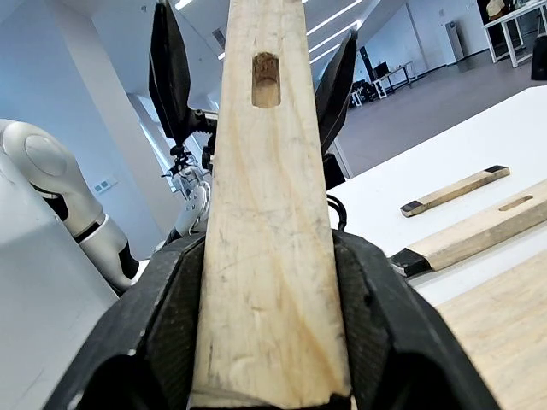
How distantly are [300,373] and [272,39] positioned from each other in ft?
0.379

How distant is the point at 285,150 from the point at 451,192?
1.208ft

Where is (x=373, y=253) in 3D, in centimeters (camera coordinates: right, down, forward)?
(2.7, 0.8, 6.7)

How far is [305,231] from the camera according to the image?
0.075 metres

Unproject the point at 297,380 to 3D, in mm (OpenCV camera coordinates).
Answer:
(7, 38, 62)

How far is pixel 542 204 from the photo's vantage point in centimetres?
23.6

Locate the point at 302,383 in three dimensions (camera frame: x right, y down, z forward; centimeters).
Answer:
(0.8, 3.8, 6.2)

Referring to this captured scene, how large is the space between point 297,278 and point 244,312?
0.054 ft

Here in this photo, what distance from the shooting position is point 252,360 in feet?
0.208

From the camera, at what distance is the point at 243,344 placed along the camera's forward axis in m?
0.065

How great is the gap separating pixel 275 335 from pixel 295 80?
0.283 ft

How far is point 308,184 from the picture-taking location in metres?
0.081

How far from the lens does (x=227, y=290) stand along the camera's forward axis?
0.228 ft

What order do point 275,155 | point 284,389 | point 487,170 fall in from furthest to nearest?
point 487,170 → point 275,155 → point 284,389

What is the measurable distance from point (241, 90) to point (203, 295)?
0.238 ft

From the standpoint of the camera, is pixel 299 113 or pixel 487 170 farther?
pixel 487 170

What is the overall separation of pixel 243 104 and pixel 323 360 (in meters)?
0.084

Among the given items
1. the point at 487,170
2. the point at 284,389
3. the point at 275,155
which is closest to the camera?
the point at 284,389

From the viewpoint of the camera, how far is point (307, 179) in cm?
8.2

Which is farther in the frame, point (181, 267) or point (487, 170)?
point (487, 170)

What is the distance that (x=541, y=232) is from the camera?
0.228m

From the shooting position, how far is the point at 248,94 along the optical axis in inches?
3.71
